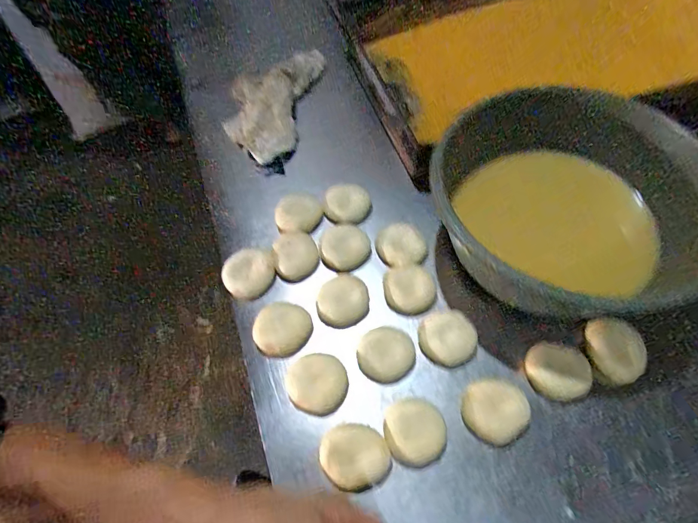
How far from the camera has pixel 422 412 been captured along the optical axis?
410 mm

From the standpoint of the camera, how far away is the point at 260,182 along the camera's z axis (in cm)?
62.4

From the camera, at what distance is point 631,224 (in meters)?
0.578

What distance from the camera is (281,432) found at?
1.419ft

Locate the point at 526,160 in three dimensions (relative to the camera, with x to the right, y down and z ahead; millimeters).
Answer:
(243, -138, 557)

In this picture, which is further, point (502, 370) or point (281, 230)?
point (281, 230)

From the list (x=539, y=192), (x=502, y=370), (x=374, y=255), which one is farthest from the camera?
(x=539, y=192)

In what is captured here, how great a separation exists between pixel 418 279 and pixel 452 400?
142mm

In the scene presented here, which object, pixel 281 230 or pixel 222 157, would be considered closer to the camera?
pixel 281 230

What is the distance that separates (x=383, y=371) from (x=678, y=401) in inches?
12.15

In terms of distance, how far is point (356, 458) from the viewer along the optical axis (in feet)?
1.301

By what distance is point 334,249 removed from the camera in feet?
1.729

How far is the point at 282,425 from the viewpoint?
0.436 m

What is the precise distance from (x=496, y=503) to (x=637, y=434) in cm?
16.5

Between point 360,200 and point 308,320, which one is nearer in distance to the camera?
point 308,320

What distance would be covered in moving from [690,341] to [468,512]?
30.2 centimetres

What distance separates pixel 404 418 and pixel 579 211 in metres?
0.397

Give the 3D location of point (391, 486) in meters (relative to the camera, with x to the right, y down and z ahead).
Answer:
(0.041, 0.218, 0.395)

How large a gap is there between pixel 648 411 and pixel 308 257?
0.418 m

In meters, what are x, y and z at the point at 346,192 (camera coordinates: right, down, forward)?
(-0.003, -0.094, 0.558)

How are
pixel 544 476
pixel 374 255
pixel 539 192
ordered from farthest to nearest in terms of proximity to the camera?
1. pixel 539 192
2. pixel 374 255
3. pixel 544 476

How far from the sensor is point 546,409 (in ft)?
1.401

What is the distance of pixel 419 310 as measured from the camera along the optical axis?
480 mm
